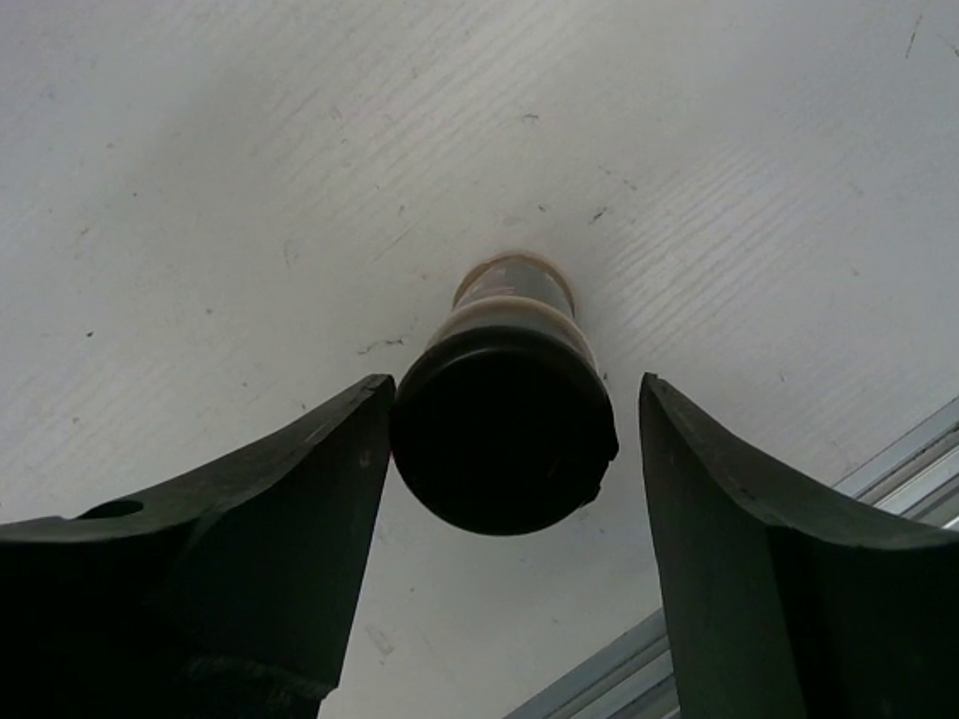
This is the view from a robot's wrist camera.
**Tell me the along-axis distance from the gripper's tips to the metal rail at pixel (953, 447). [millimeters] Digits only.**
33

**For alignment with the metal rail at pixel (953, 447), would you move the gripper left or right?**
right

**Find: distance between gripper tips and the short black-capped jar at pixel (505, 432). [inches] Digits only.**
1.2

